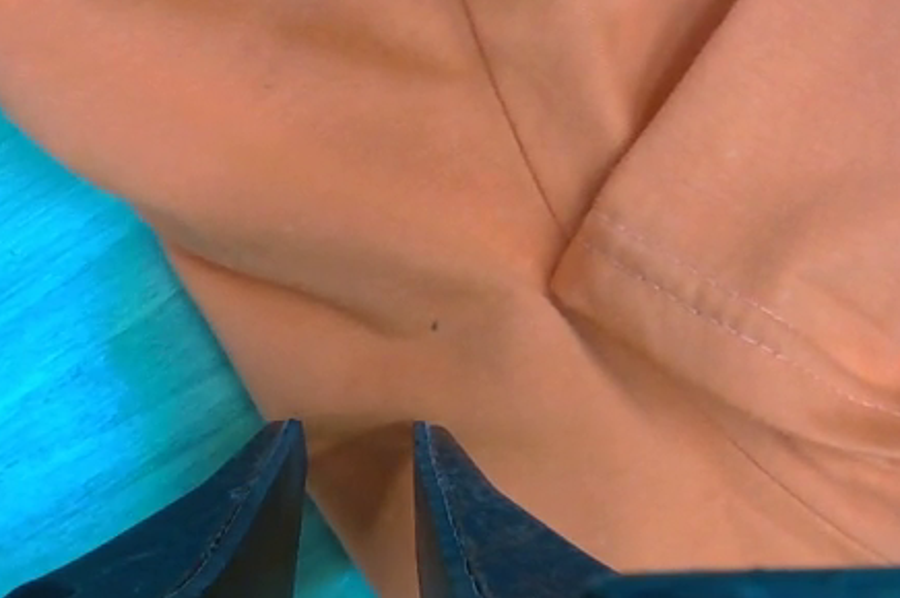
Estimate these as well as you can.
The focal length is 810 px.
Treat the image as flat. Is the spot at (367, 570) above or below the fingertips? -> below
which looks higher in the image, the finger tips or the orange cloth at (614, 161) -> the orange cloth at (614, 161)
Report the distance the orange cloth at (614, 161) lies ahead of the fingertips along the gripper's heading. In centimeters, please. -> about 4.2 centimeters
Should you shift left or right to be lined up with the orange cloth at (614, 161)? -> right
